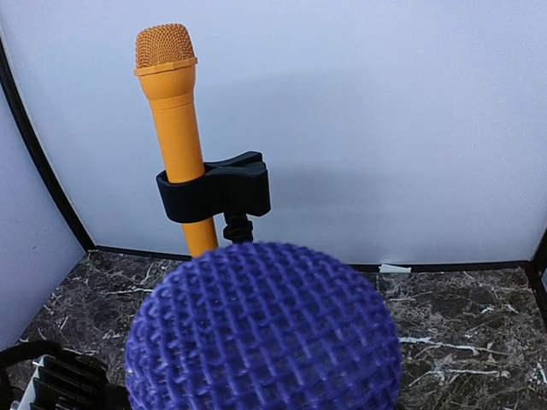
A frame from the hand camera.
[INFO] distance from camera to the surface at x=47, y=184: 66.7 cm
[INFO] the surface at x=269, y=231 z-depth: 56.7 cm
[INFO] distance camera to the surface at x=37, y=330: 51.9 cm
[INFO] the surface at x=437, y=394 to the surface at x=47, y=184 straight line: 98.4 cm
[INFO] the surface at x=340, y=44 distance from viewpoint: 34.3 cm
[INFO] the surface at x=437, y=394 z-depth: 30.1 cm
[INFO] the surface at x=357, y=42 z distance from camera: 33.5 cm
